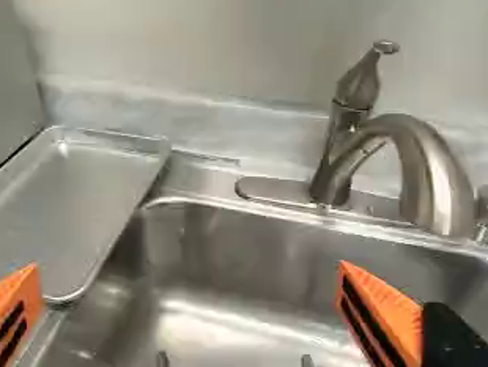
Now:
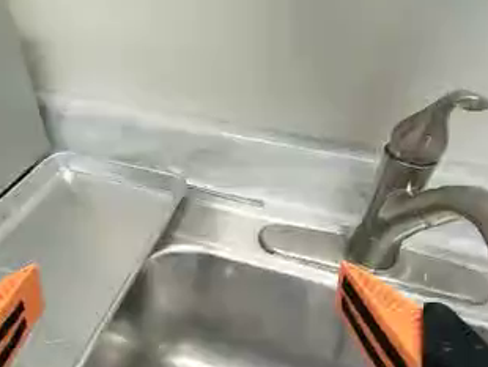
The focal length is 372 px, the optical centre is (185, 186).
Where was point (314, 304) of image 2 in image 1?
[285, 243]
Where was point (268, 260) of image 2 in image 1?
[244, 205]
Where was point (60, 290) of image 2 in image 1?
[65, 235]
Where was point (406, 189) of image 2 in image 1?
[350, 130]
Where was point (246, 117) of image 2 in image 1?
[220, 85]
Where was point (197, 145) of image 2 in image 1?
[178, 113]
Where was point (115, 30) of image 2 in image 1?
[102, 12]
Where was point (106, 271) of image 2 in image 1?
[103, 219]
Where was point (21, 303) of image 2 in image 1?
on the gripper
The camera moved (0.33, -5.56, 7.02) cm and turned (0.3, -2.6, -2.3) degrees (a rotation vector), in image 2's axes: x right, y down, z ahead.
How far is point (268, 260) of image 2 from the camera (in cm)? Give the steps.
Same point in image 1: (244, 205)
Lens distortion: small
Corrected for the turn = (244, 205) rotated by (-0.3, 2.6, 2.3) degrees = (261, 210)
Disparity in y = 210 - 260 = -50 px
Pixels from centre = 210 - 186 = 24 px
Depth = (focal length * move down - pixels from centre * move ahead) / disparity = (372 * (-5.56) - 24 * 7.02) / (-50) = (-2068.32 - 168.48) / (-50) = -2236.8 / (-50) = 44.7 cm
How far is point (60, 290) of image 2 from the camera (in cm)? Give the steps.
Same point in image 1: (65, 235)
Lens distortion: small
Corrected for the turn = (65, 235) rotated by (-0.3, 2.6, 2.3) degrees = (81, 232)
Disparity in y = 232 - 290 = -58 px
Pixels from centre = 232 - 186 = 46 px
Depth = (focal length * move down - pixels from centre * move ahead) / disparity = (372 * (-5.56) - 46 * 7.02) / (-58) = (-2068.32 - 322.92) / (-58) = -2391.24 / (-58) = 41.2 cm
